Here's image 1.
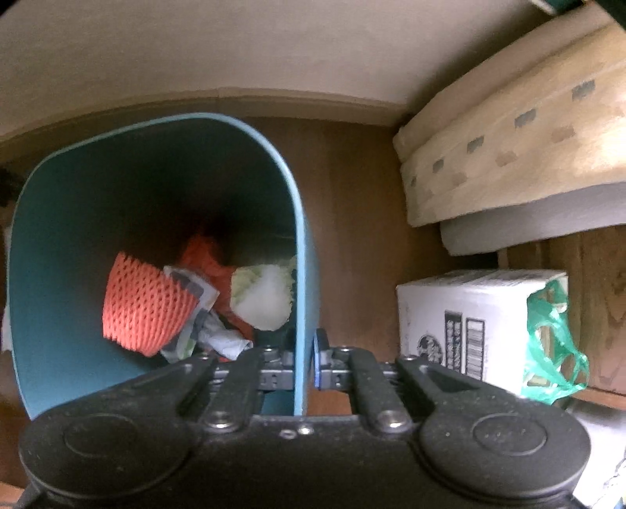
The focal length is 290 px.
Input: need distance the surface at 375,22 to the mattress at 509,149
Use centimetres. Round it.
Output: 18
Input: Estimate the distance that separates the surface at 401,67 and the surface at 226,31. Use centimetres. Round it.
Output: 20
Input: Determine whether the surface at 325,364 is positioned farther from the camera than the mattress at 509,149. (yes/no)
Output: No.
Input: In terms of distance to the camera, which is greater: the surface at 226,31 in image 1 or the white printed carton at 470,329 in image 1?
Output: white printed carton at 470,329 in image 1
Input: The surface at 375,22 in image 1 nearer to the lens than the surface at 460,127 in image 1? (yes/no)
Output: Yes.
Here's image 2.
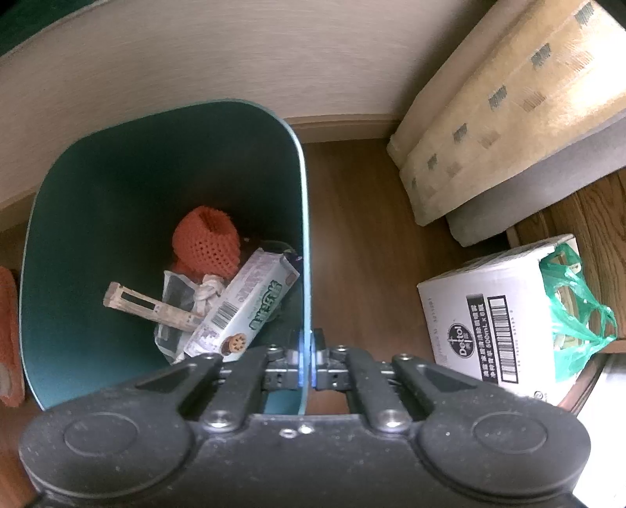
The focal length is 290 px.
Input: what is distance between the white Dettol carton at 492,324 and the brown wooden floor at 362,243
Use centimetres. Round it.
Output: 22
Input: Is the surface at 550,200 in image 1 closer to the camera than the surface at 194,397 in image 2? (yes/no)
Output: No.
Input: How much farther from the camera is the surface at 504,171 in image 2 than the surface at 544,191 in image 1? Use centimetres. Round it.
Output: 5
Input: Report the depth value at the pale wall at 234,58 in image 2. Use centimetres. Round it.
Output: 23
